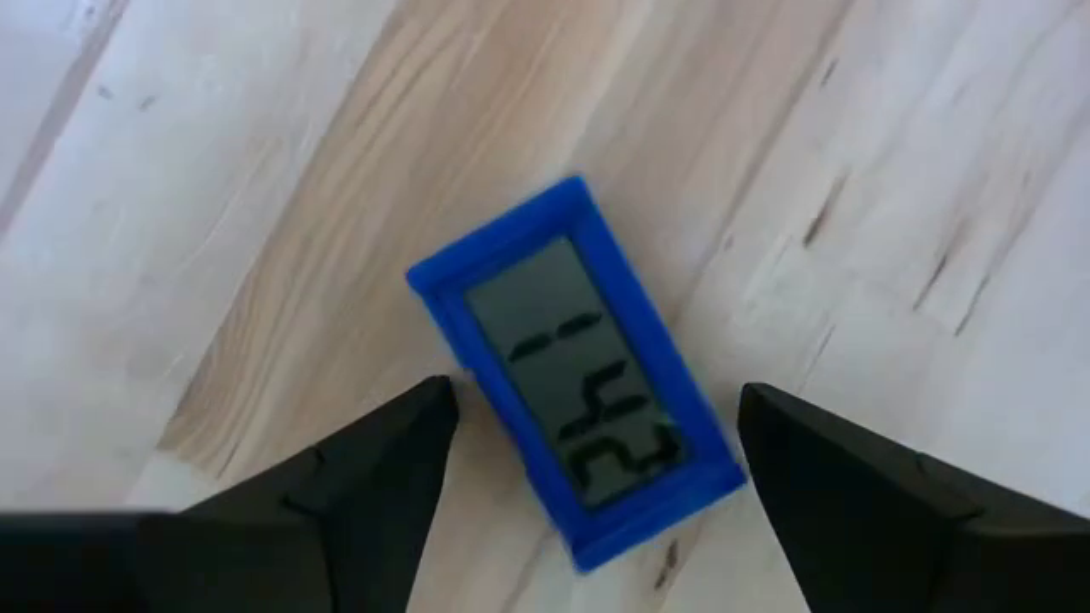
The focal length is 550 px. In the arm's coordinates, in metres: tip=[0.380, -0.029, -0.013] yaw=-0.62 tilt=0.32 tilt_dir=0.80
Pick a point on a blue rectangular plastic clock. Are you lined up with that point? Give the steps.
Blue rectangular plastic clock: pixel (576, 366)
Spot straight below the gripper: (597, 403)
Error right in the image ≈ -0.005 m
Error up in the image ≈ 0.009 m
Image right, in the arm's axes = (cos(yaw), sin(yaw)) = (cos(-0.62), sin(-0.62)) = (0.814, -0.581)
Image up, in the arm's axes = (-sin(yaw), cos(yaw)) = (0.581, 0.814)
Move = error right · image right + error up · image up = -0.005 · (0.814, -0.581) + 0.009 · (0.581, 0.814) = (0.001, 0.010) m
Goal = tip + move = (0.380, -0.029) + (0.001, 0.010) = (0.381, -0.019) m
Distance to move = √(0.001² + 0.010²) = 0.010 m
Lined up (within 0.02 m)? 0.010 < 0.02, so yes
